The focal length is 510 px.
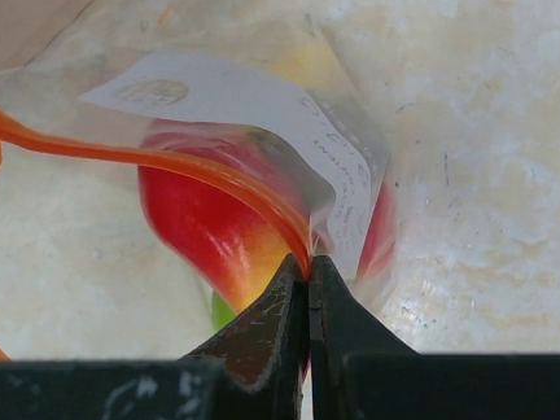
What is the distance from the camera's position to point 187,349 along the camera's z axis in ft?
1.297

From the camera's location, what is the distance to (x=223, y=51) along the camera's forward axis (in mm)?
379

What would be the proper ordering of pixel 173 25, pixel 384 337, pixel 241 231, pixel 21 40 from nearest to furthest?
pixel 384 337, pixel 241 231, pixel 21 40, pixel 173 25

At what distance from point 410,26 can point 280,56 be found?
100 millimetres

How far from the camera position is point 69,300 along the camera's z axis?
1.317ft

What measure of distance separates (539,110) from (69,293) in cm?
38.2

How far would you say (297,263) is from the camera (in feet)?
0.425

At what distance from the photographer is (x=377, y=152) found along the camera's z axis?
37.0 cm

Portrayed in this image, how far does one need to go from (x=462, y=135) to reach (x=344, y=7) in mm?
131

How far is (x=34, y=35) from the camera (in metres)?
0.363

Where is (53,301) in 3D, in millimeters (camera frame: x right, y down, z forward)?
(-171, 69, 403)

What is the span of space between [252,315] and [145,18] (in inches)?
13.59

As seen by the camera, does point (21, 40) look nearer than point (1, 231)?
Yes

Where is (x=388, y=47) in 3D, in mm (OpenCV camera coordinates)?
(81, -122, 370)

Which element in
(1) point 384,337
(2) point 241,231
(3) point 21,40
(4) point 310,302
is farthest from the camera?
(3) point 21,40

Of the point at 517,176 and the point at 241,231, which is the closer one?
the point at 241,231

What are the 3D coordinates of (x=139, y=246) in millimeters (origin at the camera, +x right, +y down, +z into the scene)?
(-105, 27, 394)

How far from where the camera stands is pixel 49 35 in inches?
15.11

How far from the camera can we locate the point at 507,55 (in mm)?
363

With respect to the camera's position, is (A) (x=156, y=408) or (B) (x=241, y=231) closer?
(A) (x=156, y=408)

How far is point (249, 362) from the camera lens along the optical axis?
0.240 ft

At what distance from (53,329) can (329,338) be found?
37.3 cm

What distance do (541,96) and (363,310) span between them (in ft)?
1.106
